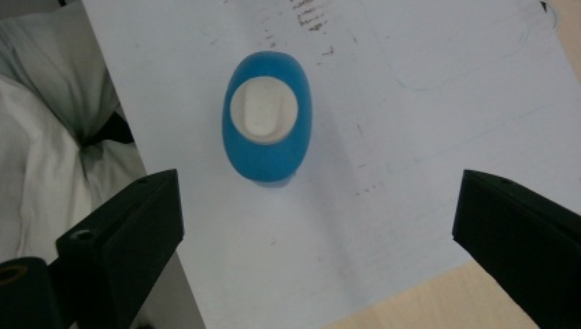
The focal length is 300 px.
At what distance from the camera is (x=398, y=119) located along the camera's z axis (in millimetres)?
338

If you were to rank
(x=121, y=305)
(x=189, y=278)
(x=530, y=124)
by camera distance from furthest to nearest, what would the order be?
(x=530, y=124), (x=189, y=278), (x=121, y=305)

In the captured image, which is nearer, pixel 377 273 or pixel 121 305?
pixel 121 305

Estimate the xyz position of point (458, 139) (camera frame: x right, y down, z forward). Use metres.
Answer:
(0.193, -0.030, 0.338)

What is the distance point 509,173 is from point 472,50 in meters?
0.150

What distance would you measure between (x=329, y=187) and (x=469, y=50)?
231mm

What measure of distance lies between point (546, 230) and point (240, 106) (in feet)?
0.382

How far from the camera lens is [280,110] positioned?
138 millimetres

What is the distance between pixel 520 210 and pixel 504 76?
1.167 feet

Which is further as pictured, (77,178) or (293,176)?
(77,178)

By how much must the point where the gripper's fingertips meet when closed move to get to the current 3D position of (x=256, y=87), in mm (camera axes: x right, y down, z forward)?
(-24, -45, 26)

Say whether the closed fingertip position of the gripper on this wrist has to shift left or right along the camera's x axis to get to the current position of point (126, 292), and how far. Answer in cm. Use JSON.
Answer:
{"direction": "left", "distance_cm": 4.5}

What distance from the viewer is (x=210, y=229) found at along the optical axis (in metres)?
0.324

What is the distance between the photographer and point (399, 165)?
1.097 ft

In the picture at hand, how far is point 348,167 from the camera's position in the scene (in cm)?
33.3

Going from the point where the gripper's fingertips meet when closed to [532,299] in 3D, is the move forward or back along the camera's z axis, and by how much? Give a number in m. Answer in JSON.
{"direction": "back", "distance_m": 0.042}

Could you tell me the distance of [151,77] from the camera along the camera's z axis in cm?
33.5

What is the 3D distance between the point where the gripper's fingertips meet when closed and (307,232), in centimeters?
22.4

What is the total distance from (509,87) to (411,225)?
200mm

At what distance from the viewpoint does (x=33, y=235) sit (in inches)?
15.26

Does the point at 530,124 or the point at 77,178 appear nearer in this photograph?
the point at 530,124

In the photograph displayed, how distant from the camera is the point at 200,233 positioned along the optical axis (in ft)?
1.062

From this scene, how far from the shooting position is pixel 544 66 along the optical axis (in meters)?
0.348

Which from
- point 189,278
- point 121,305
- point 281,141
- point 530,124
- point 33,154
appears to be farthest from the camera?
point 33,154

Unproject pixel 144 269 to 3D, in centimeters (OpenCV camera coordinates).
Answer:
(-3.6, 2.6, 7.4)

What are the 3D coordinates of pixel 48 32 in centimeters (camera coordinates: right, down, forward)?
(-37.4, -20.7, 45.9)

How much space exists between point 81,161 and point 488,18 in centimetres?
59.5
